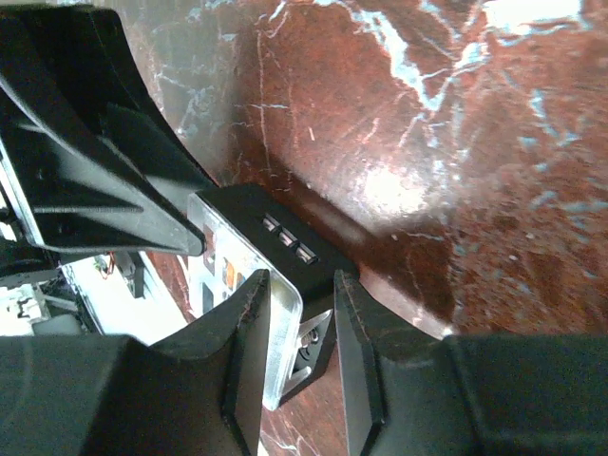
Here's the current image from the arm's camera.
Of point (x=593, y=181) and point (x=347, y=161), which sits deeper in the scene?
point (x=347, y=161)
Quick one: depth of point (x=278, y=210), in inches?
7.0
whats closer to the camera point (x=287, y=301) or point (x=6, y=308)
point (x=287, y=301)
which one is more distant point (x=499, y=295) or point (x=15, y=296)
point (x=15, y=296)
